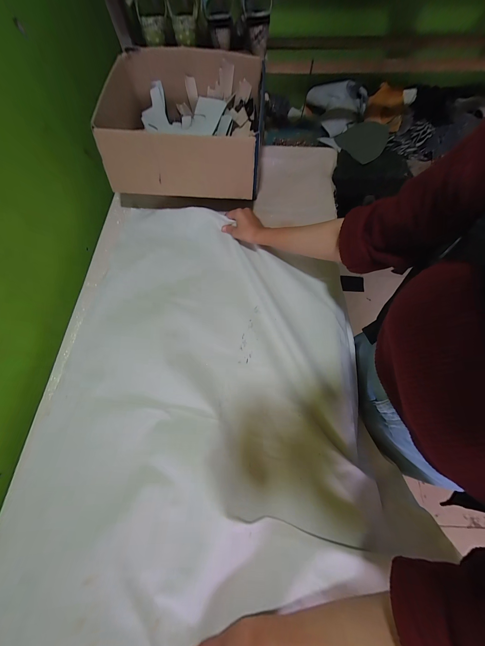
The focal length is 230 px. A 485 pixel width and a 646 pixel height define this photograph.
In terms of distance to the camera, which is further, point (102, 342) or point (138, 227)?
point (138, 227)

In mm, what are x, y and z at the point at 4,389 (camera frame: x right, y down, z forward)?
(-440, 123, 428)

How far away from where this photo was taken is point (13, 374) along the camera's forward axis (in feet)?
1.44

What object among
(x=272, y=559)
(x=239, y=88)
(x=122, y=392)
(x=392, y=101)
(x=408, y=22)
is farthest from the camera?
(x=392, y=101)

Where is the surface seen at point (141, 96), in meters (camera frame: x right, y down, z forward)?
(-0.267, -0.601, 0.613)

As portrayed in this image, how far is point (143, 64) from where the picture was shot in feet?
1.87

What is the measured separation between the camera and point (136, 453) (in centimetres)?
42.1

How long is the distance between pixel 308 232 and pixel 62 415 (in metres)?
0.58

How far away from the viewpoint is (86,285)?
527 mm

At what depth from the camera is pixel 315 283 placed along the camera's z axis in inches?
20.31

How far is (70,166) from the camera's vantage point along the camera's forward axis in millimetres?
564

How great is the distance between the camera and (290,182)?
65.2 centimetres

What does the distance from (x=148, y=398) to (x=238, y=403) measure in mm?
181

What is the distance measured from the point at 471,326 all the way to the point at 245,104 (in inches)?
28.88

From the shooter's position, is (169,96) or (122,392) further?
(169,96)

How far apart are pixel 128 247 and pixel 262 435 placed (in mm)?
535

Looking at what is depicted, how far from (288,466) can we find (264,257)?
436 millimetres

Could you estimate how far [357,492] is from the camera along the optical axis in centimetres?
37.7

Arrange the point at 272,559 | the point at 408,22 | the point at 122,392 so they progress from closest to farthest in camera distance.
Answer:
the point at 272,559 → the point at 122,392 → the point at 408,22

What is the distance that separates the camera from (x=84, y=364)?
475 millimetres

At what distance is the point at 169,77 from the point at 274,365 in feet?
2.55

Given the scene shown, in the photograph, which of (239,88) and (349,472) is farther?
(239,88)

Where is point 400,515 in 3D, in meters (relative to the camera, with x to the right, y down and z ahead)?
(0.278, 0.340, 0.407)
